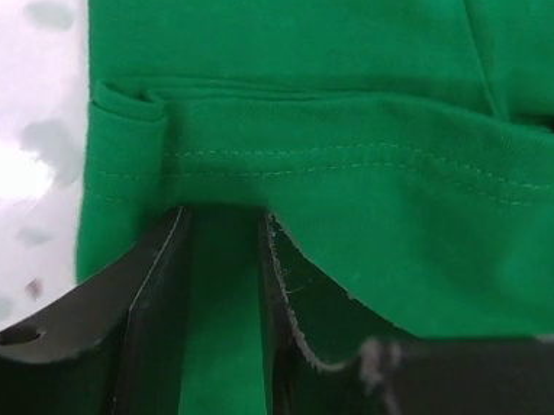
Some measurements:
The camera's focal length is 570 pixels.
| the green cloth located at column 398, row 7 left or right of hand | right |
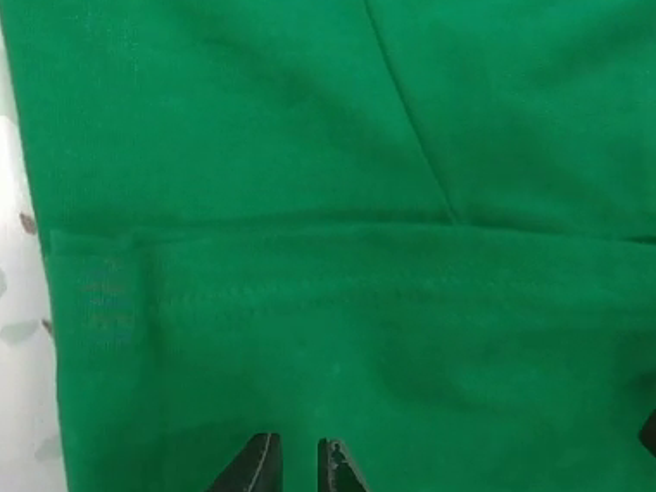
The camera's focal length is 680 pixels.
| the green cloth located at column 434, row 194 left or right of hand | right |
